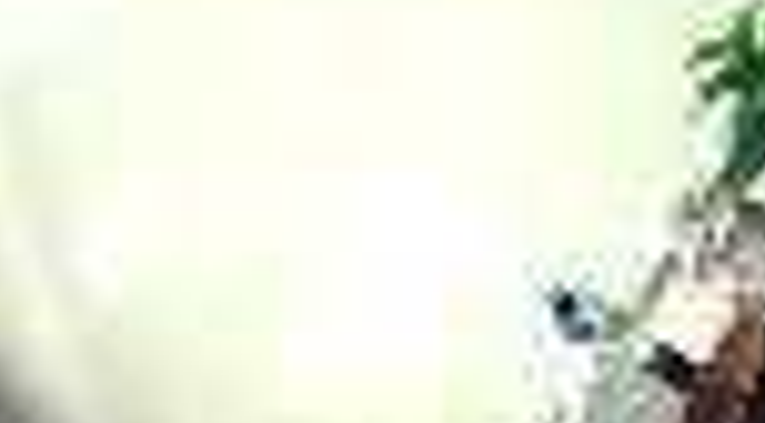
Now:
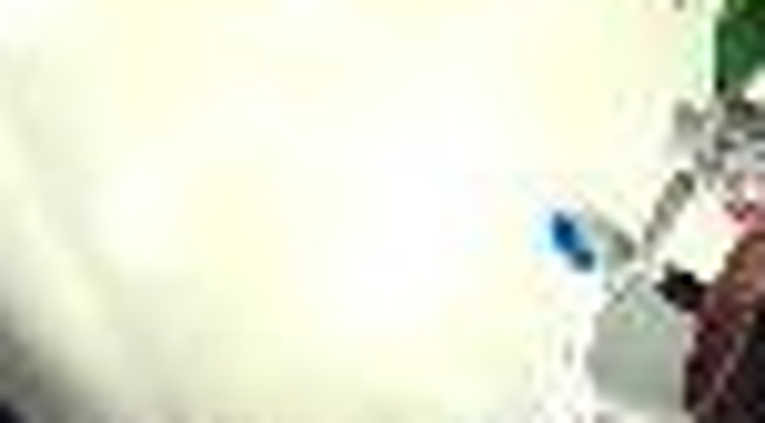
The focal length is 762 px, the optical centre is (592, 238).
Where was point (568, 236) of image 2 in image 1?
[567, 310]
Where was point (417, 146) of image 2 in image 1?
[415, 209]
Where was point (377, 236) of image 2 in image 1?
[366, 293]
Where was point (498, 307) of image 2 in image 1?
[476, 372]
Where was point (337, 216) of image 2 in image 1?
[327, 270]
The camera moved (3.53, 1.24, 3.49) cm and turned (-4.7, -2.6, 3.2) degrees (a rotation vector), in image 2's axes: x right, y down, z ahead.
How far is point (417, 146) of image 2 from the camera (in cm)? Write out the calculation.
Match in image 1: (415, 209)
Lens distortion: small
With the camera's turn undone = (415, 209) rotated by (4.7, 2.6, -3.2) degrees = (447, 156)
Shift in x = 447 - 417 = 30 px
Pixels from centre = 447 - 592 = -145 px
Depth = (focal length × move right - pixels from centre × move ahead) / shift = (762 × 3.53 - (-145) × 3.49) / 30 = (2689.86 - (-506.05)) / 30 = 3195.91 / 30 = 106.5 cm
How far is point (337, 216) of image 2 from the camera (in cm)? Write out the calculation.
Match in image 1: (327, 270)
Lens distortion: too large to triangulate
Depth by eye ≈ 125.9 cm
